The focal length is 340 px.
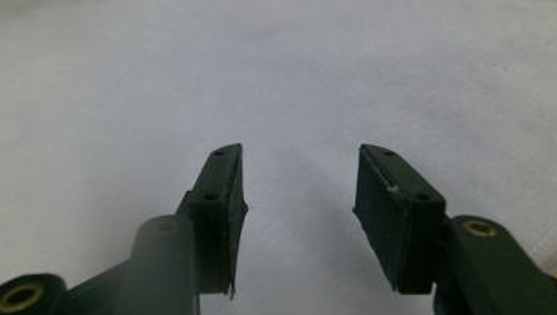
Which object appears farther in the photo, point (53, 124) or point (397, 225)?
point (53, 124)

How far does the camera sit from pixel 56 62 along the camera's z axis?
208 millimetres

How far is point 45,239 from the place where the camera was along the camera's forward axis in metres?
0.150

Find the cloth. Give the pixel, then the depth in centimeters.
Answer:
[269,65], 18.7 centimeters

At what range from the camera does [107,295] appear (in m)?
0.059

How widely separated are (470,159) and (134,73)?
0.182 m

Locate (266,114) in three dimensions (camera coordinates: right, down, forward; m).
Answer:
(-0.006, -0.022, 0.171)

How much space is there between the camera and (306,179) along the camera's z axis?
151mm

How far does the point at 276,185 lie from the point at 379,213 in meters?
0.070

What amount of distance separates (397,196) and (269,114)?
104 mm

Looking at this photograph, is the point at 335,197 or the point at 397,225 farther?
the point at 335,197

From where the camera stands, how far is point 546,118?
153 mm

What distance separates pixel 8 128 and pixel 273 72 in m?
0.153

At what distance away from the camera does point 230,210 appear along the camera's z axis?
73 mm

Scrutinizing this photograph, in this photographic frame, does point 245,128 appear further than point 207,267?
Yes

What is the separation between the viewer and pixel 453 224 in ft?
0.226

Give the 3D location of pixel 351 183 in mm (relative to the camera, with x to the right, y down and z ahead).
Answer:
(32, 11, 148)

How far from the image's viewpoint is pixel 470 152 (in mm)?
149
